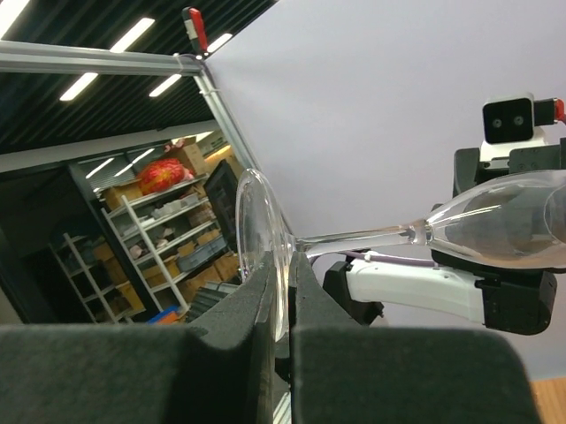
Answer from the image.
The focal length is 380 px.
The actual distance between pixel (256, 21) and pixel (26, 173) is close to four hundred thirty-eight centimetres.
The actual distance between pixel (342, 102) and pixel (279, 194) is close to twenty-seven centimetres.
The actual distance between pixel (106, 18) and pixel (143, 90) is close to one hundred forty-seven centimetres.
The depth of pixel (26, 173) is four hundred twenty-four centimetres.
